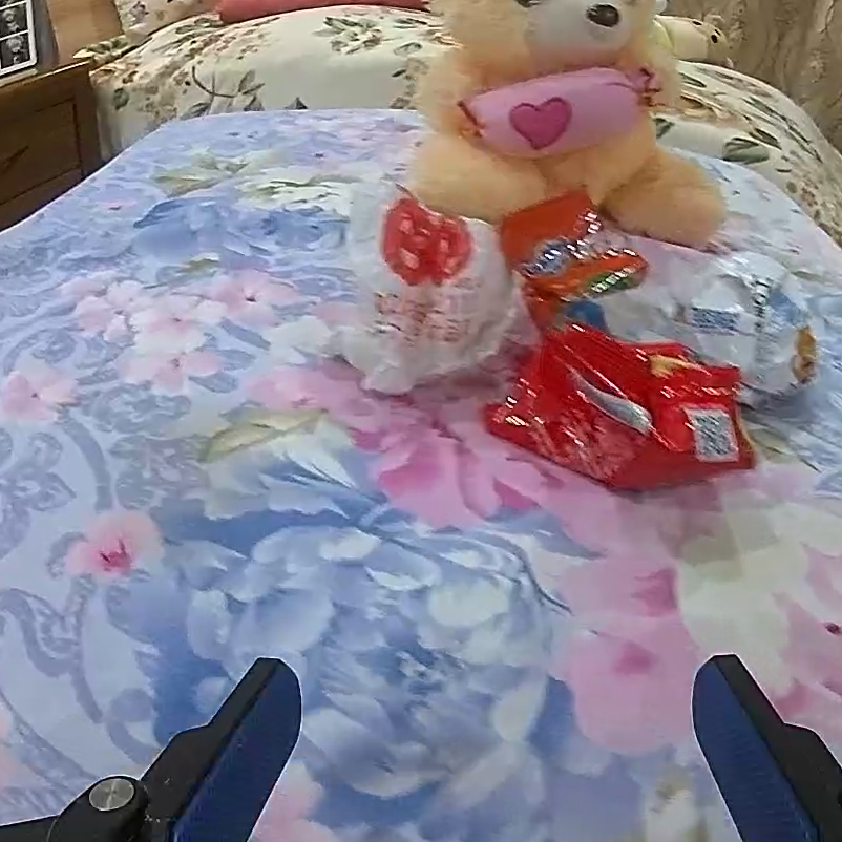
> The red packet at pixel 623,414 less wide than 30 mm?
No
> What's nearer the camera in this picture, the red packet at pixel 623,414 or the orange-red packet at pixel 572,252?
The red packet is closest.
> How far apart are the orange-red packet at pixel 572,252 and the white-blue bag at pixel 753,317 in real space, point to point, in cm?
roughly 7.9 cm
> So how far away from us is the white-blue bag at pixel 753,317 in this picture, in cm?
I'd say 24.3 cm.
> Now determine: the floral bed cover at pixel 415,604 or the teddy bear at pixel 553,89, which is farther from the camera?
The teddy bear is further away.
